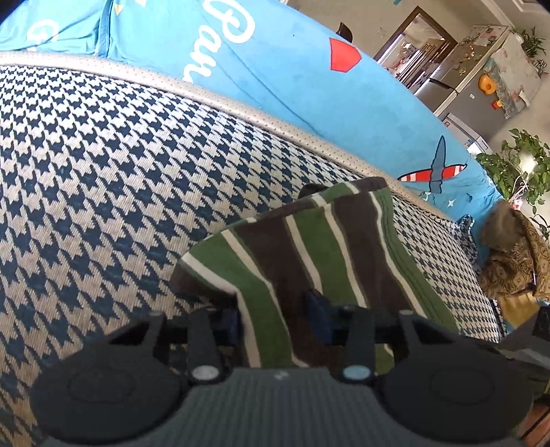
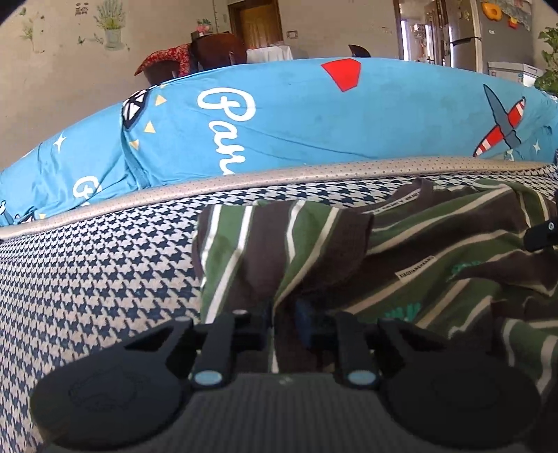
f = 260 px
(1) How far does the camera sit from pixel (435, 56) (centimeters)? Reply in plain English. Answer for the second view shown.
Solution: Approximately 282.1 cm.
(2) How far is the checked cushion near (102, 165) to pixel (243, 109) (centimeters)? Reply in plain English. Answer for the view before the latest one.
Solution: They're about 19.8 cm apart.
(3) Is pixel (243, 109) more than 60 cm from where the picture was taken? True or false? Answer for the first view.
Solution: false
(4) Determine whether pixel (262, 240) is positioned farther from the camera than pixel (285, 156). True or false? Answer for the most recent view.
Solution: false
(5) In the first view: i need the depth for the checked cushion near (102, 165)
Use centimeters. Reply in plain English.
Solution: About 16.1 cm.
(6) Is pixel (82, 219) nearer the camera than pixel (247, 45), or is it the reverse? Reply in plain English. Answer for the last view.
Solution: Pixel (82, 219), I think.
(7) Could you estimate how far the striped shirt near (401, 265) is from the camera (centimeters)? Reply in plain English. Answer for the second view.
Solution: Its depth is about 18.6 cm.
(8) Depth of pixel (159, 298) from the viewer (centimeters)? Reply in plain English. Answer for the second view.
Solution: It's about 20.2 cm away.
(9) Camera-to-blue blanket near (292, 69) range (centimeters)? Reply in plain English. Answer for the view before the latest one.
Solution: The depth is 29.5 cm.
